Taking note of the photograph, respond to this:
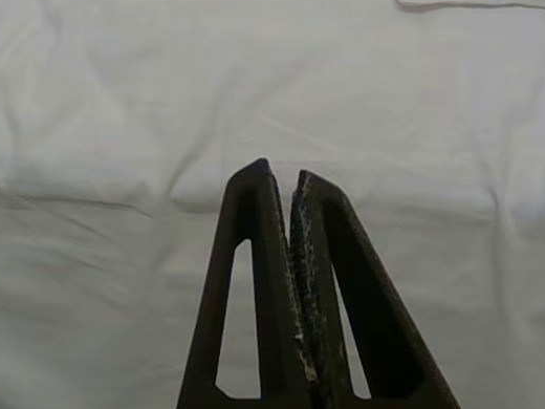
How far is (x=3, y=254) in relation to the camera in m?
0.342

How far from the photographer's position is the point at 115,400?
1.285ft

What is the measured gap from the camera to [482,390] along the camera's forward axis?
355 millimetres

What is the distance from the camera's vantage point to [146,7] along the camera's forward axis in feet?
1.148

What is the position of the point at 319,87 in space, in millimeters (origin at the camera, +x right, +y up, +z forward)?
(21, 54, 322)

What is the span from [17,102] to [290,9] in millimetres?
143

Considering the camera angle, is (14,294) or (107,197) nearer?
(107,197)

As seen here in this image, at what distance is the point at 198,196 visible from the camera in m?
0.315

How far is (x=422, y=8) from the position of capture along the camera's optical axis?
0.349 m

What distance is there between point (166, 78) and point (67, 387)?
0.623 ft

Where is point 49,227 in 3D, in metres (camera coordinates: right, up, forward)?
(-0.110, -0.011, 0.330)

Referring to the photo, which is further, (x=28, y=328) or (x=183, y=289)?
(x=28, y=328)

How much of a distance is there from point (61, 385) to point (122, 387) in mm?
36

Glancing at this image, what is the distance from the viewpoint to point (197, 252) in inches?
13.01

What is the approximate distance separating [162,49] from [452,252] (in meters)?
0.170

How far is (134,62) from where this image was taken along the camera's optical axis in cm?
33.3

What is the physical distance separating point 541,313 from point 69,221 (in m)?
0.232

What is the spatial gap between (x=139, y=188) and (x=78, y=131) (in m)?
0.041

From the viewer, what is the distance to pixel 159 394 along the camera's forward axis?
1.269 ft

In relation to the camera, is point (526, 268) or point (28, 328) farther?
point (28, 328)

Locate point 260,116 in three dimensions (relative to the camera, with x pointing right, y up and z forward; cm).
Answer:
(-0.6, 4.0, 31.7)
